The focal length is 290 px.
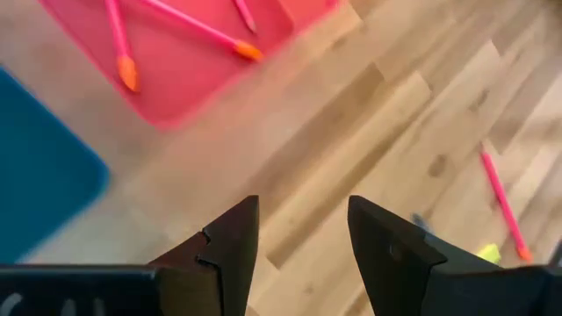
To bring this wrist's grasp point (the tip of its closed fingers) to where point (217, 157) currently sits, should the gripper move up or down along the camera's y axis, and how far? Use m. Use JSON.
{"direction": "up", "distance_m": 0.022}

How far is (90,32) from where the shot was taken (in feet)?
0.72

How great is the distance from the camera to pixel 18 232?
0.20 meters

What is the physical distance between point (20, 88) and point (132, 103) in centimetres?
7.2

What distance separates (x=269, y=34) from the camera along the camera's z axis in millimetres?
273

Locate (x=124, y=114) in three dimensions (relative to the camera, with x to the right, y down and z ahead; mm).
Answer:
(-127, -37, 227)

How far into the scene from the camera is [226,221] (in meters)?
0.08

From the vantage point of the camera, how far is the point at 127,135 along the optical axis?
8.93 inches

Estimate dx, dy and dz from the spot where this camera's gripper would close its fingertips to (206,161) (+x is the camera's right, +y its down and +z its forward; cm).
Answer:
(-7.7, -1.8, 13.9)

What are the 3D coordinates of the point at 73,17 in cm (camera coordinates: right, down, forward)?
(-16.1, -11.0, 21.6)

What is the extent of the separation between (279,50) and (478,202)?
1.046 feet

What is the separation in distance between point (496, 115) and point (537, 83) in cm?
11.1

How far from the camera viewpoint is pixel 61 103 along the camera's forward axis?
8.32 inches

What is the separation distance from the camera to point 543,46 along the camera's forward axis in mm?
433

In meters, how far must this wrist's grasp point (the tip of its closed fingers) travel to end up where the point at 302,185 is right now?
0.17

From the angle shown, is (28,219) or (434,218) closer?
(28,219)

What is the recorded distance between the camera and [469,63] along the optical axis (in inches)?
14.71

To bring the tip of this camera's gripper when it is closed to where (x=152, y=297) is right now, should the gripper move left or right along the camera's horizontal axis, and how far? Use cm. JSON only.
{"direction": "left", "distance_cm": 2.6}

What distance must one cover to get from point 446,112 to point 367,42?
13.8 cm

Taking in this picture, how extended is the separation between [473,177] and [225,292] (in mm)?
403

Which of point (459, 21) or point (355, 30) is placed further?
point (459, 21)

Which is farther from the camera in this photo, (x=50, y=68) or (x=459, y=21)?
(x=459, y=21)

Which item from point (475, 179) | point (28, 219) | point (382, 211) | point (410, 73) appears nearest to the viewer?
point (382, 211)

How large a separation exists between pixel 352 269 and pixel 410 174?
0.13m

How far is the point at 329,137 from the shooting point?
293 mm

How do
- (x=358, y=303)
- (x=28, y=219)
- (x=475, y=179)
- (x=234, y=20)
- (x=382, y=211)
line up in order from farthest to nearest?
(x=475, y=179) → (x=358, y=303) → (x=234, y=20) → (x=28, y=219) → (x=382, y=211)

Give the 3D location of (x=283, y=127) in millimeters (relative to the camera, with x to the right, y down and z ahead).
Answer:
(0, -32, 276)
